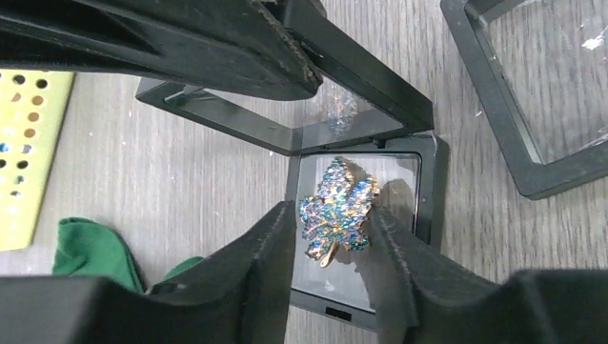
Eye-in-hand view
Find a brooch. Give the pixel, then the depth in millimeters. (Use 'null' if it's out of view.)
(338, 209), 150mm
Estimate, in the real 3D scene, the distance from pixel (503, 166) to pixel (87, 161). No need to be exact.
approx 322mm
